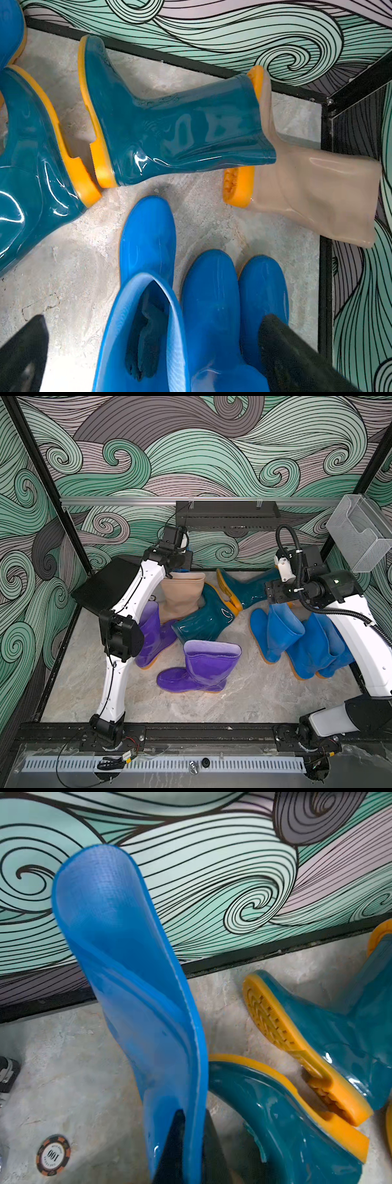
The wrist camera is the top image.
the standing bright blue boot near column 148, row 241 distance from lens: 353 mm
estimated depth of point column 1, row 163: 287 mm
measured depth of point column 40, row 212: 316 mm
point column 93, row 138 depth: 409 mm
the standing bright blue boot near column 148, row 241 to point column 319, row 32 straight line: 448 mm
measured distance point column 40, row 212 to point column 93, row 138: 159 mm
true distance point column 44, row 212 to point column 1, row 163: 87 mm
